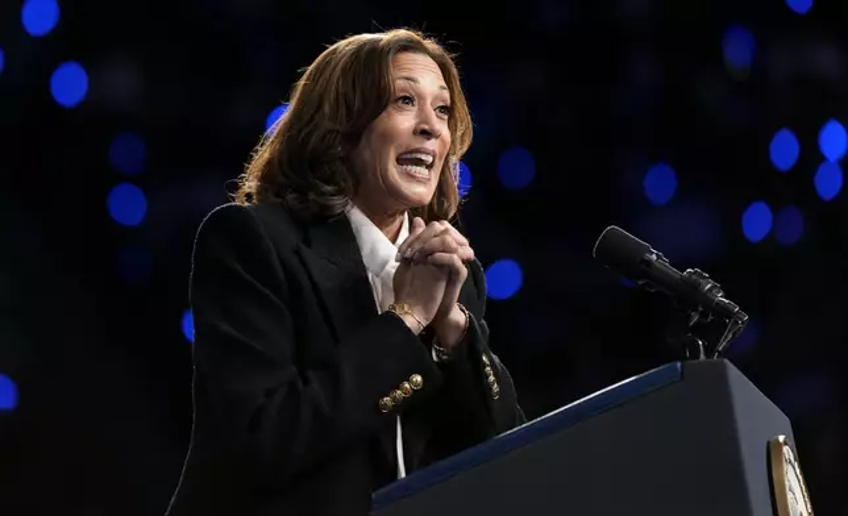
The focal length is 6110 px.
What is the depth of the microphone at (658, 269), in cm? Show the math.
Edges: (598, 240), (747, 319)
Actual size parallel to the image plane ~ 15.4 cm
Size in pixels = sqrt((747 - 598)**2 + (319 - 240)**2) = 169 px
Depth = focal length * actual size / size in pixels = 6110 * 15.4 / 169 = 556.8 cm
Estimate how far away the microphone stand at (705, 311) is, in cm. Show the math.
Edges: (699, 269), (699, 360)
Actual size parallel to the image plane ~ 8.2 cm
Size in pixels = 360 - 269 = 91 px
Depth = focal length * actual size / size in pixels = 6110 * 8.2 / 91 = 550.6 cm
